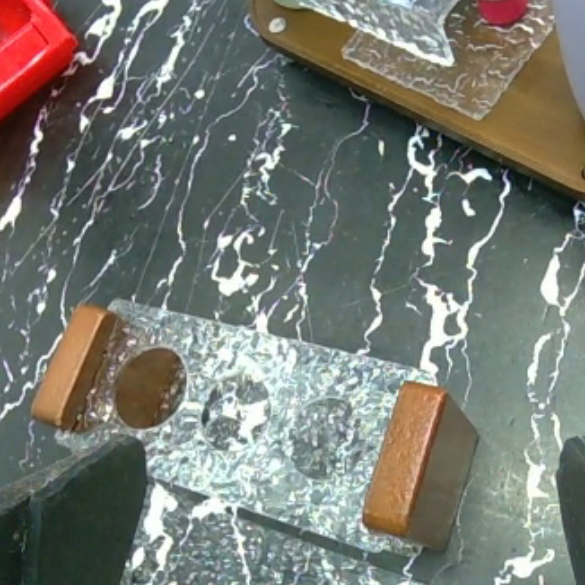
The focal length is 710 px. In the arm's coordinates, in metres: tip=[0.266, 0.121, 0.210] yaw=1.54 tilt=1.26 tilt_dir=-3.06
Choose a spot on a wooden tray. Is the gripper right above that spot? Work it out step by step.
Wooden tray: pixel (537, 133)
Going straight down, the gripper lands at: (495, 548)
Offset right in the image ≈ 0.038 m
Offset up in the image ≈ 0.198 m
Image right, in the arm's axes = (cos(yaw), sin(yaw)) = (cos(1.54), sin(1.54)) = (0.031, 1.000)
Image up, in the arm's axes = (-sin(yaw), cos(yaw)) = (-1.000, 0.031)
Move = offset right * image right + offset up * image up = 0.038 * (0.031, 1.000) + 0.198 * (-1.000, 0.031) = (-0.197, 0.044) m
Target = tip + move = (0.266, 0.121) + (-0.197, 0.044) = (0.069, 0.165) m
Distance to move = sqrt((-0.197)^2 + 0.044^2) = 0.202 m
Lined up (within 0.02 m)? 0.202 >= 0.02, so no
